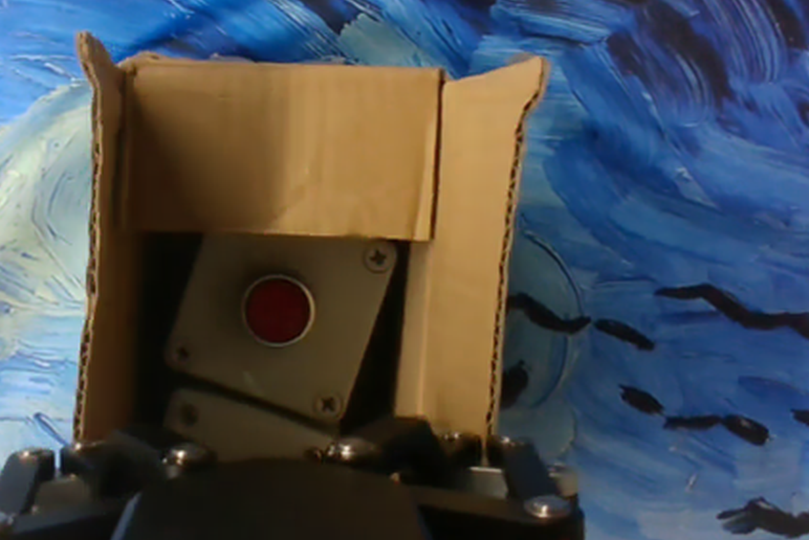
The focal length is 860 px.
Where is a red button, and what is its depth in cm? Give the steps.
Pixel: (276, 295)
Edge pixels: (243, 311), (312, 311)
Span in pixels = 312 - 243 = 69 px
Actual span ≈ 2.6 cm
Depth = focal length × actual span / span in pixels = 860 × 2.6 / 69 = 32.4 cm
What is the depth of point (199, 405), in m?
0.335
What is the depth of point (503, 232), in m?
0.247
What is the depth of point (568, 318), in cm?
40.7
